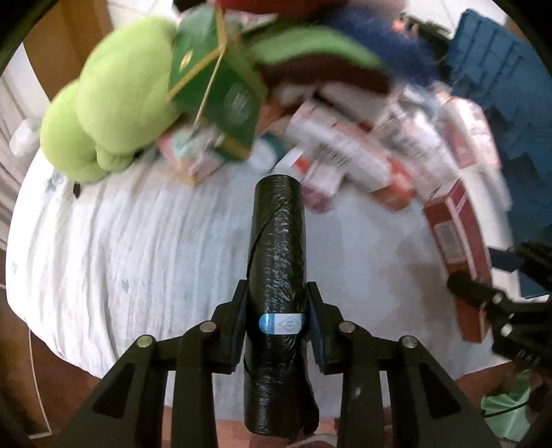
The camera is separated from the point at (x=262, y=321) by 0.09 meters.
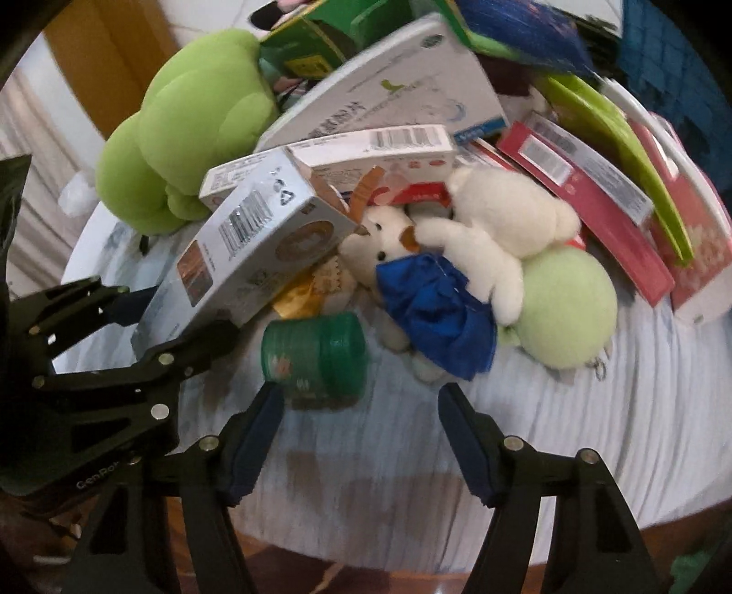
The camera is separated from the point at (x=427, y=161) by 0.12 meters.
